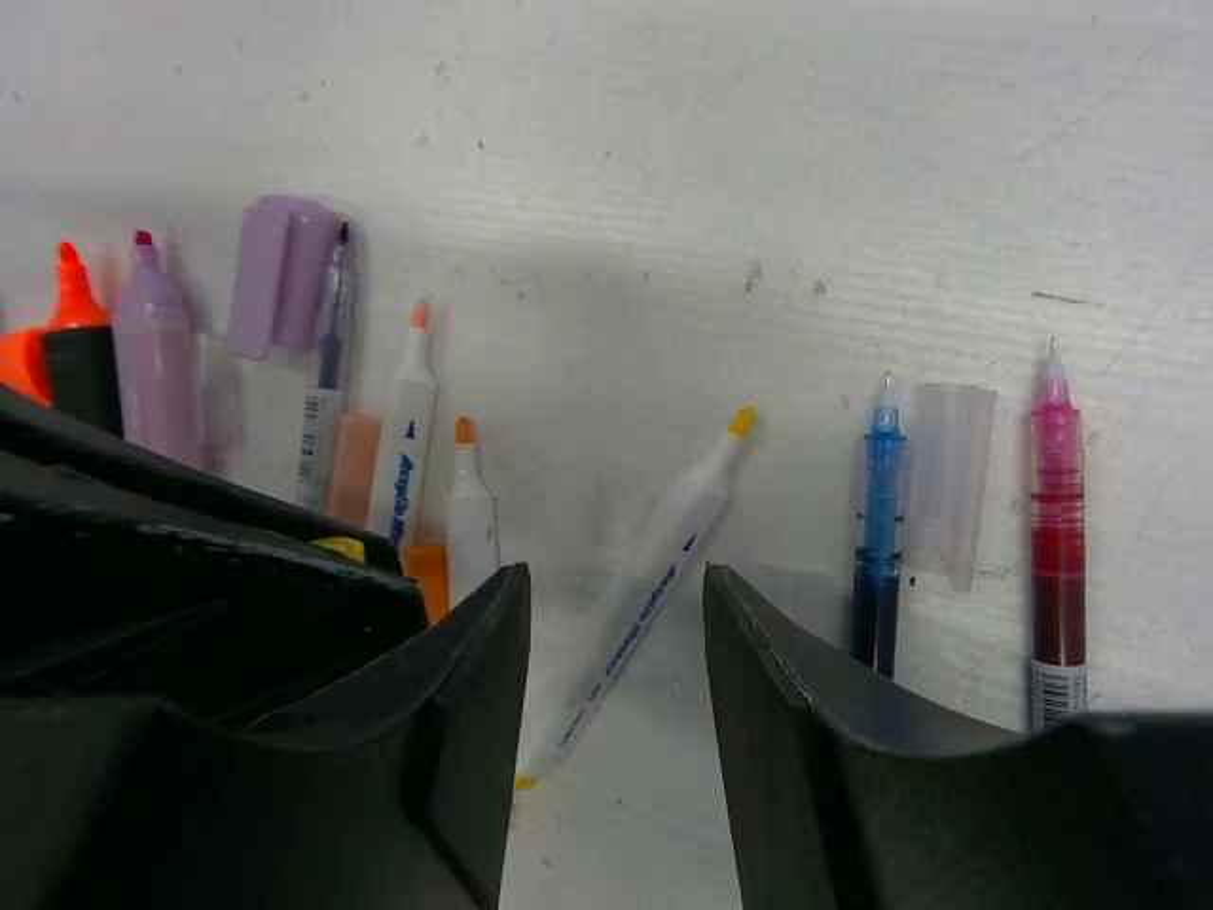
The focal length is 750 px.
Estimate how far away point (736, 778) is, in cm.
10.9
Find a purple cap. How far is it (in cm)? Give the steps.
Position in the image: (289, 232)
Opposite edges: (262, 359), (295, 198)
Size in the image = sqrt((295 - 262)**2 + (359 - 198)**2) = 164 px
True size ~ 4.4 cm
Distance from the camera = focal length * true size / size in the image = 750 * 4.4 / 164 = 20.1 cm
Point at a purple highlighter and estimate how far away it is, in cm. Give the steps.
Position in the image: (154, 327)
Opposite edges: (115, 356), (194, 347)
Size in the image = sqrt((194 - 115)**2 + (356 - 347)**2) = 80 px
True size ~ 2.3 cm
Distance from the camera = focal length * true size / size in the image = 750 * 2.3 / 80 = 21.6 cm
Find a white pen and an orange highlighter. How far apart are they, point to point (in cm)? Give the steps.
White pen: pixel (679, 522), depth ~ 17.8 cm
Orange highlighter: pixel (78, 340), depth ~ 22.0 cm
Difference in the image plane ~ 18.3 cm
Depth difference = 22.0 - 17.8 = 4.2 cm
Straight-line distance = sqrt(difference in the image plane**2 + depth difference**2) = sqrt(18.3**2 + 4.2**2) = 18.8 cm
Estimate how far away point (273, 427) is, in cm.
21.7
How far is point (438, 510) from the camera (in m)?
0.200
